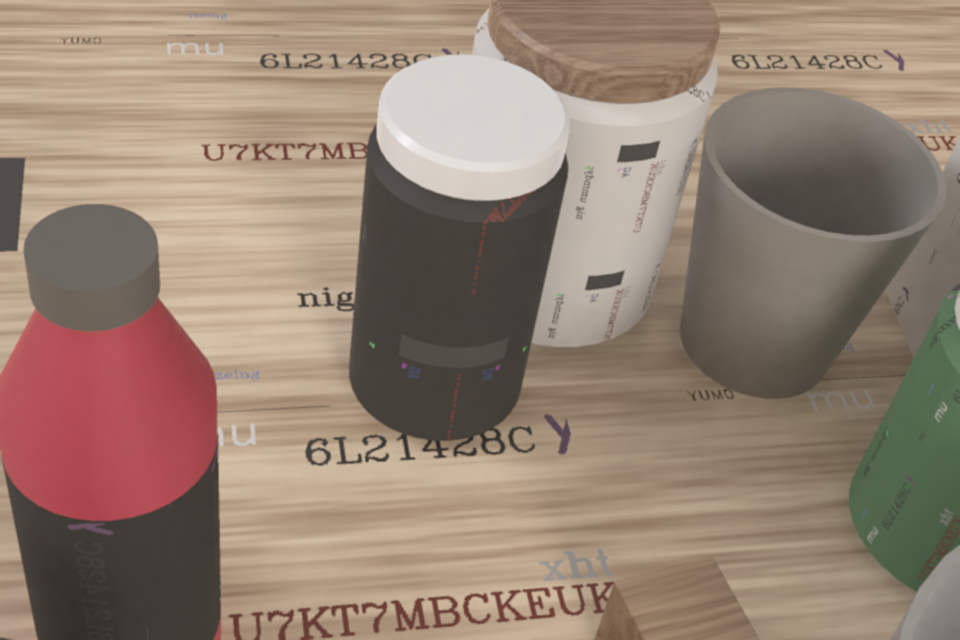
Query: So how far away from us is the bottle at pixel (x=110, y=440) in this picture?
Result: Roughly 323 mm.
Query: Distance of the jar at pixel (x=616, y=143) from the lens?
Result: It's about 465 mm away.
Query: Find the distance between the cup at pixel (x=785, y=272) and the camera.
Result: Somewhere near 479 mm.
Query: Is the point at (x=485, y=75) more distant from the camera than 300 mm? Yes or no?
Result: yes
Query: How far back from the lens is the point at (x=102, y=320)?
Result: 306 mm, roughly.
Query: Depth to the point at (x=659, y=520), please.
Result: Around 487 mm.
Query: What's the depth to the point at (x=763, y=201)?
Result: The point at (x=763, y=201) sits about 551 mm away.
Query: Please compute the straight-line distance between the point at (x=485, y=75) and the cup at pixel (x=785, y=272).
Result: Somewhere around 130 mm.
